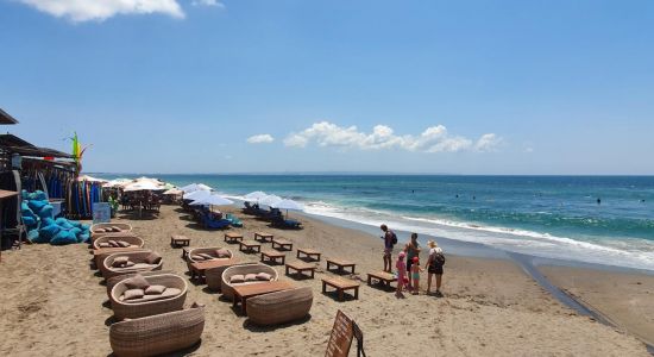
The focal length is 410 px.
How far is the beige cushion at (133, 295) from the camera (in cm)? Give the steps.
Edge pixels: (123, 295), (144, 292)
True span ≈ 38.0 cm
Span in pixels = √((144 - 123)² + (295 - 292)²) = 21 px
Distance from the camera = focal length × true span / span in pixels = 410 × 38.0 / 21 = 741.9 cm
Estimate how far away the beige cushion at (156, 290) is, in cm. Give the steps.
Edge pixels: (144, 290), (165, 289)
True span ≈ 37.7 cm
Span in pixels = √((165 - 144)² + (290 - 289)²) = 21 px
Distance from the camera = focal length × true span / span in pixels = 410 × 37.7 / 21 = 736.0 cm
